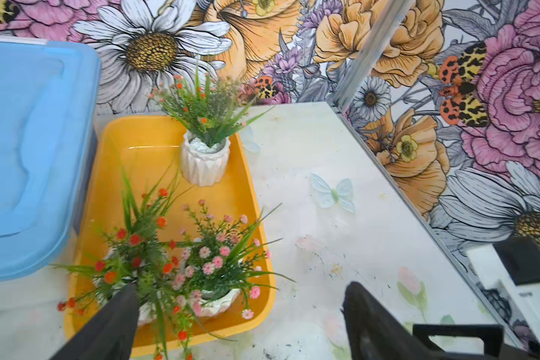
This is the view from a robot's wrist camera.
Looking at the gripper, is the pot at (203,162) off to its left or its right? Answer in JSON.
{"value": "left"}
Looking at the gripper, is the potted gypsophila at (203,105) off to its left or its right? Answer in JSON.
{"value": "left"}
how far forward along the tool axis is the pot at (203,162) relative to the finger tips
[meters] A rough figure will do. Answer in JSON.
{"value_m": 0.34}
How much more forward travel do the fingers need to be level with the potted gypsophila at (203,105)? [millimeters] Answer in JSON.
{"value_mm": 348}
